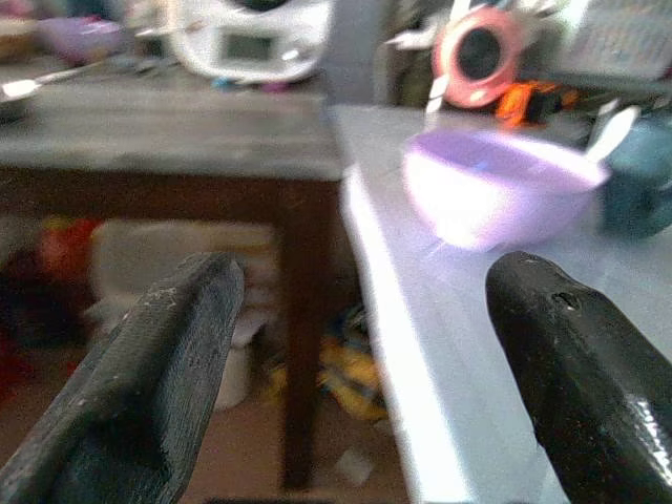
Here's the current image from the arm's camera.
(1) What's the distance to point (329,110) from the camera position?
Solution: 68.2 cm
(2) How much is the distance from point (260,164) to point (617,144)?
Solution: 32.6 cm
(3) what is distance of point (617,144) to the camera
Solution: 32.5 cm
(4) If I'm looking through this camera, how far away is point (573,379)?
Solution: 6.5 cm
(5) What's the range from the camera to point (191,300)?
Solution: 7.2 cm
